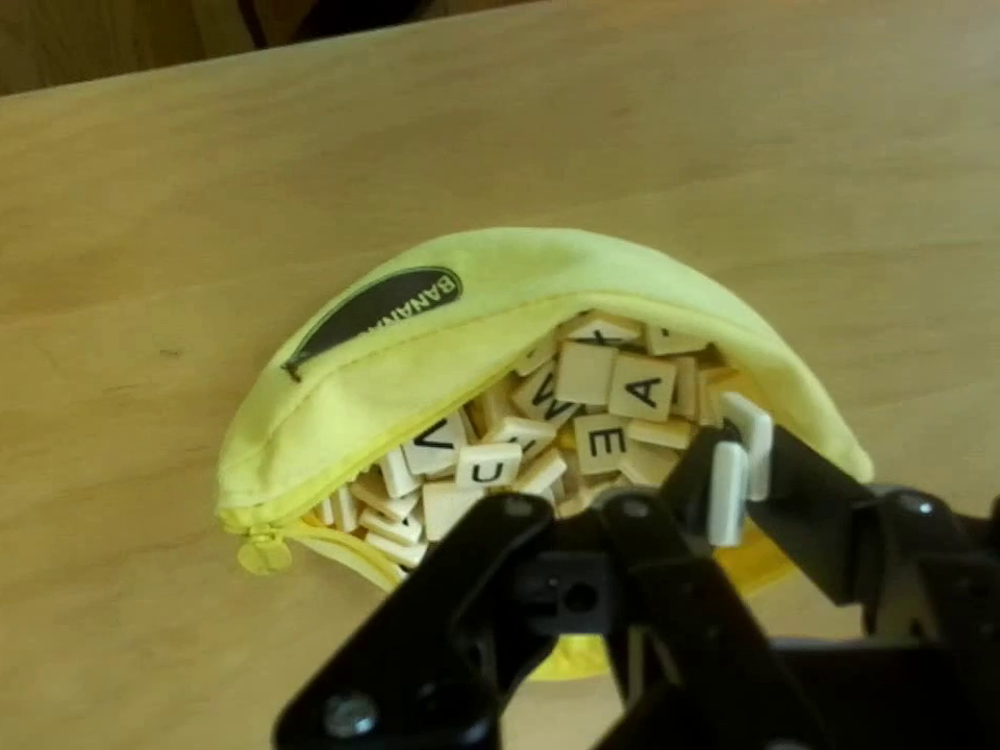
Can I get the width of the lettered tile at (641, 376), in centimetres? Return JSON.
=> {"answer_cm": 1.9}
